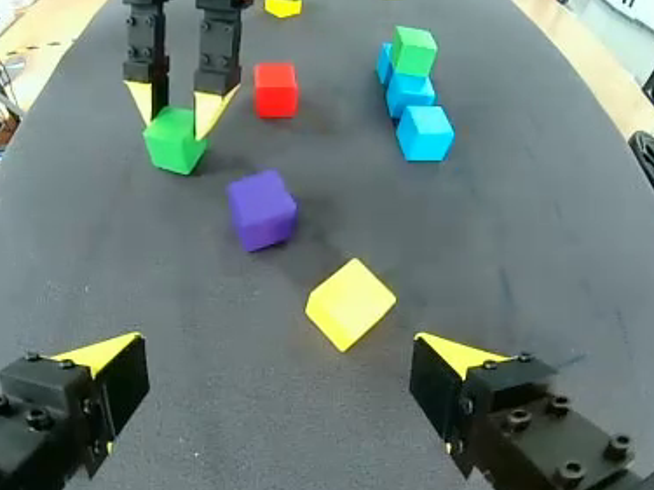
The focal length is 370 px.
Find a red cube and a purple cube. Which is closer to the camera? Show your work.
Red cube: at (274, 79), depth: about 25.6 cm
Purple cube: at (264, 206), depth: about 19.2 cm
Depths: 19.2 < 25.6
Closer: purple cube
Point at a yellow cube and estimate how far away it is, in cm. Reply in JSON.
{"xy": [353, 300], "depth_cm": 16.5}
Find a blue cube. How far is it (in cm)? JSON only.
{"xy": [426, 135], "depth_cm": 23.7}
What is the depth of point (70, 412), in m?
0.057
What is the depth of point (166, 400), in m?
0.160
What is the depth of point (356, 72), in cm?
31.8
